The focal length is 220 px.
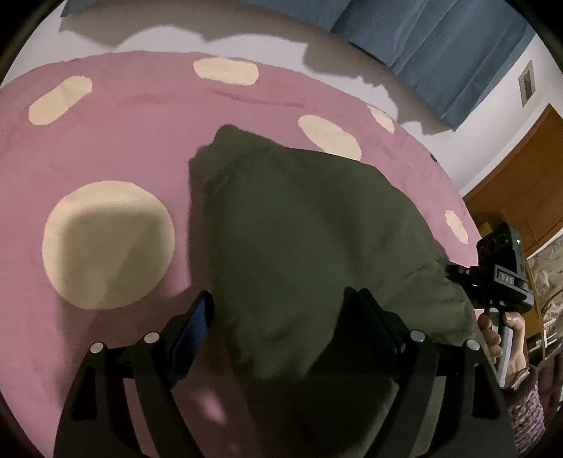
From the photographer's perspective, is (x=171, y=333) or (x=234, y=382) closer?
(x=171, y=333)

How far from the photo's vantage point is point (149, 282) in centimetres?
10.8

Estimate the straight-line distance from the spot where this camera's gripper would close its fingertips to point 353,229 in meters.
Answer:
0.063

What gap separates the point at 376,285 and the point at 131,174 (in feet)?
0.648

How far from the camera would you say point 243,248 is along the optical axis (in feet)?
0.382

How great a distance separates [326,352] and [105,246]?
0.145m

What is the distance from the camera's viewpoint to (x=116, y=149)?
0.131 meters

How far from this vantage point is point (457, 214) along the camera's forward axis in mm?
449

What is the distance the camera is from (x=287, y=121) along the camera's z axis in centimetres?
25.7

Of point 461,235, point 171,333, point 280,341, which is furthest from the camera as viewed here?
point 461,235

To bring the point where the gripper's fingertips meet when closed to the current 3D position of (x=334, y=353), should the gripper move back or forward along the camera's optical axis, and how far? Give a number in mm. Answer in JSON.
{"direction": "back", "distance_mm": 32}

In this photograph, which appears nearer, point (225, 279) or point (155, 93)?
point (225, 279)

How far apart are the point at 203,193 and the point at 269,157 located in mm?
56

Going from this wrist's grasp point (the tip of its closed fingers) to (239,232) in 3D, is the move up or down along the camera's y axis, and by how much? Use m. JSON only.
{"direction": "up", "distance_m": 0.037}

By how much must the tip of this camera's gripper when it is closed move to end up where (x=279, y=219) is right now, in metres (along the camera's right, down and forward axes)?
(-0.004, -0.045, 0.001)

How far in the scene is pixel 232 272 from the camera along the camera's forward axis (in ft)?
0.363

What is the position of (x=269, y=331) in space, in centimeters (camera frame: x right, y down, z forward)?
(-0.8, 4.6, 9.8)

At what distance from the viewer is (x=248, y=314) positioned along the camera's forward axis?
10.1 centimetres

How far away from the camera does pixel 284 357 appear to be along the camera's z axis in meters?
0.092

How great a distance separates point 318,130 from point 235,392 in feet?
1.017

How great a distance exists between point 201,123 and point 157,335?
19.8 cm

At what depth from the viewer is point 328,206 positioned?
0.147 metres

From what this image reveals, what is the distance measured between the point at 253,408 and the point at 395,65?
816mm

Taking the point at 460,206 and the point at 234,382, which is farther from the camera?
the point at 460,206

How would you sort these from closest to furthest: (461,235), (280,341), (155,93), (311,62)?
1. (280,341)
2. (155,93)
3. (461,235)
4. (311,62)

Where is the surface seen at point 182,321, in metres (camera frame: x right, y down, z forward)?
(-0.044, 0.036, 0.080)

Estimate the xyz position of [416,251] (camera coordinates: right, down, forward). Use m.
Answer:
(0.114, 0.012, 0.165)
